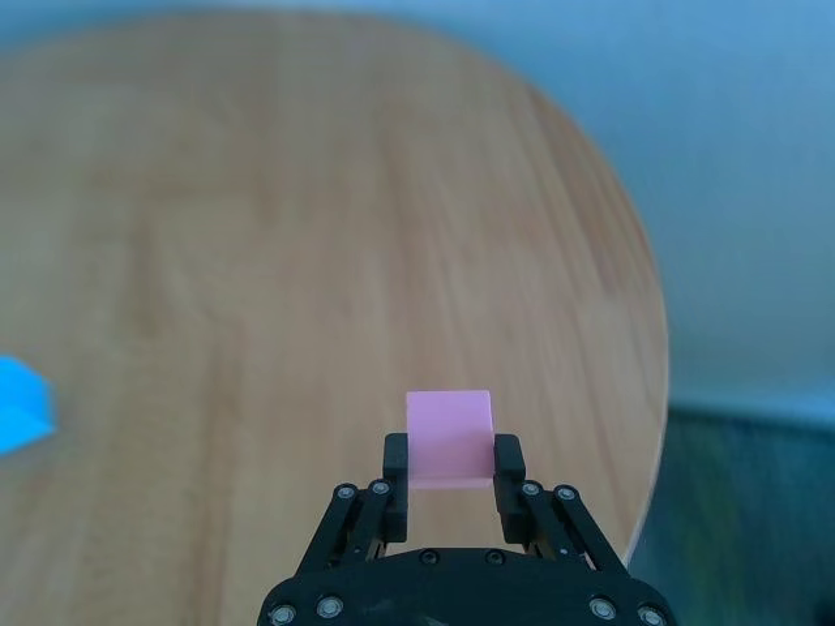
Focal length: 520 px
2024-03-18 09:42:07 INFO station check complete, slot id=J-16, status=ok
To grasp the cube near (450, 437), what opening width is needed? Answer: Just about 0.03 metres.
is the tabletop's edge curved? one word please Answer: yes
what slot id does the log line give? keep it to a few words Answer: slot J-16
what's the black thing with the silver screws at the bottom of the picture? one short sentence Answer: it's a robot gripper.
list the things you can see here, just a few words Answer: pink block, black gripper, wooden table, blue object
